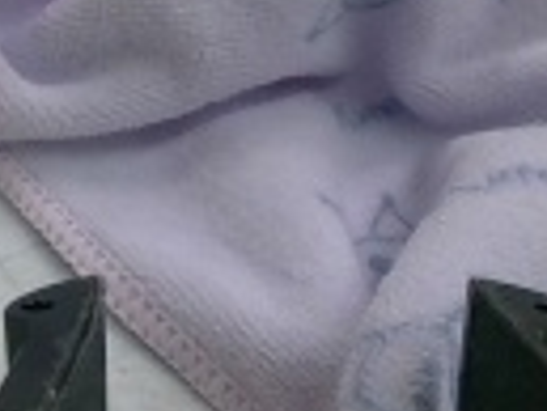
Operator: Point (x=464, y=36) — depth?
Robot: 17.5cm.
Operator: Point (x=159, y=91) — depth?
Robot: 15.8cm.
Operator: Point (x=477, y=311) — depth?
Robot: 9.8cm.
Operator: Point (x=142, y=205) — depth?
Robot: 14.9cm.
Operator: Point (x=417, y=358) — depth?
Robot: 11.3cm.
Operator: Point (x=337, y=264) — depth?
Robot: 13.5cm.
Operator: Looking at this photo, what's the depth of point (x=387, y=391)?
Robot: 10.9cm.
